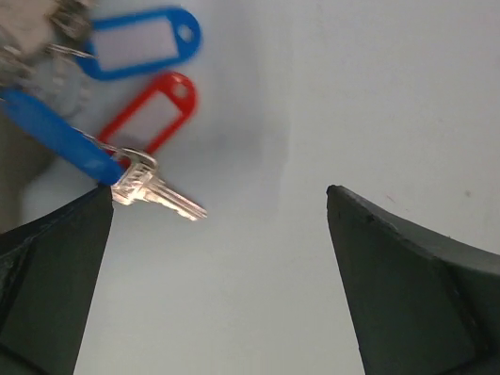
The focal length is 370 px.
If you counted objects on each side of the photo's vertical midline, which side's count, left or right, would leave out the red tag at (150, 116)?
Right.

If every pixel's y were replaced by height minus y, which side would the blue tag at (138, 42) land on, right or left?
Left.

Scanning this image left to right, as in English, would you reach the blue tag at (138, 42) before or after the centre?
Before.

